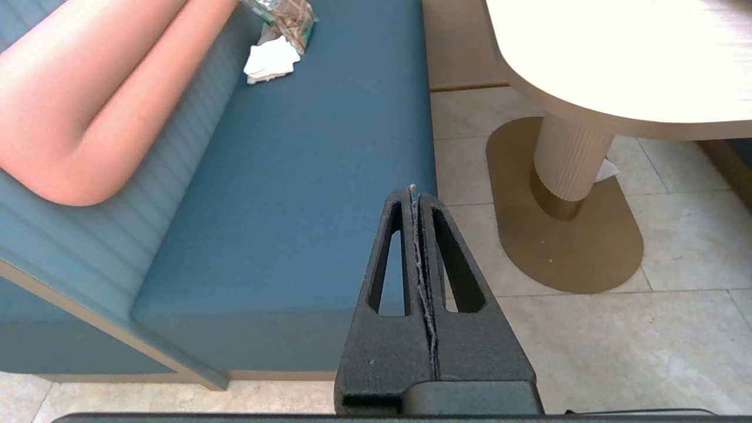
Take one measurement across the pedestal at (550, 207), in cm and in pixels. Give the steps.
Physical size ≈ 43.0 cm
Endpoints: (497, 223), (620, 188)
Size in pixels = √((620 − 497)² + (223 − 188)²) = 128 px
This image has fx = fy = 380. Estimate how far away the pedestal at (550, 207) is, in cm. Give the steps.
Depth = focal length × physical size / size in pixels = 380 × 43.0 / 128 = 127.7 cm
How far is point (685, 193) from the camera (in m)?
1.220
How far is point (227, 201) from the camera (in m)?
0.773
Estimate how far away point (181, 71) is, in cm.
76.5
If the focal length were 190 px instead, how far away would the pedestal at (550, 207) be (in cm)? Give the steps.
Depth = focal length × physical size / size in pixels = 190 × 43.0 / 128 = 63.8 cm
